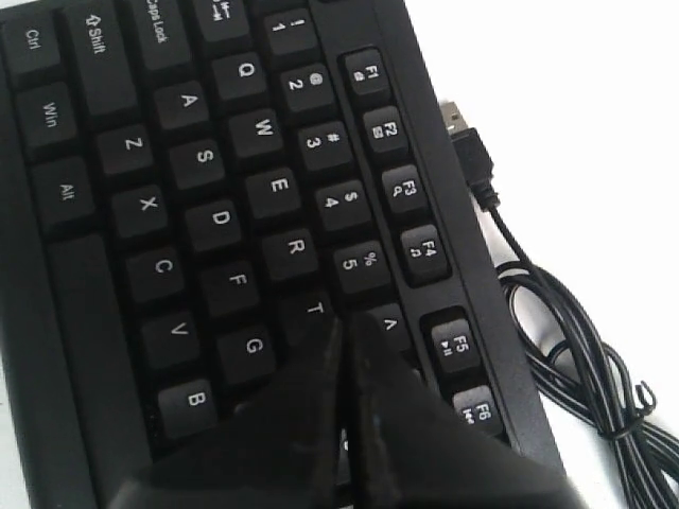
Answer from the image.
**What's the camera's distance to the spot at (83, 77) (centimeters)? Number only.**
15.7

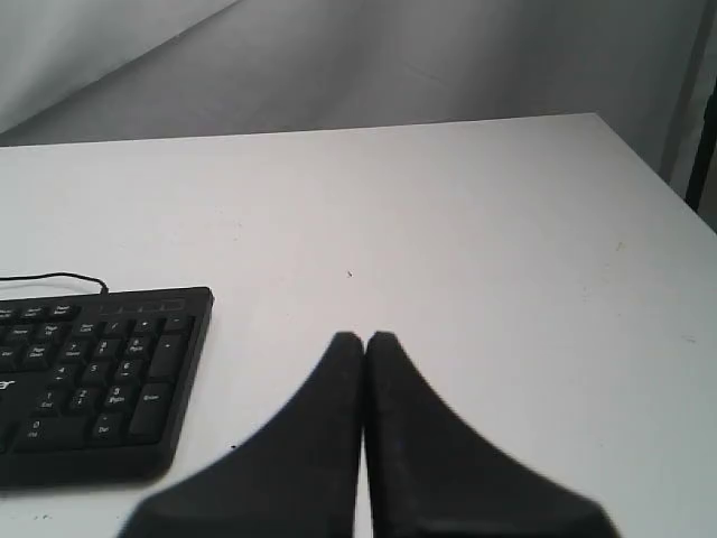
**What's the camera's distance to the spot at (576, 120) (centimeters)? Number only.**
65.7

